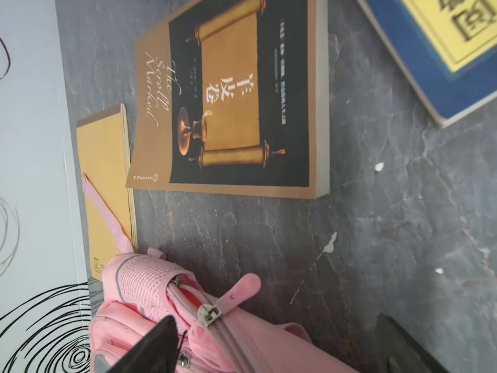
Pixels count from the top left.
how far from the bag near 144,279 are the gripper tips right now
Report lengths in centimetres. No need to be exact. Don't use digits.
sixteen centimetres

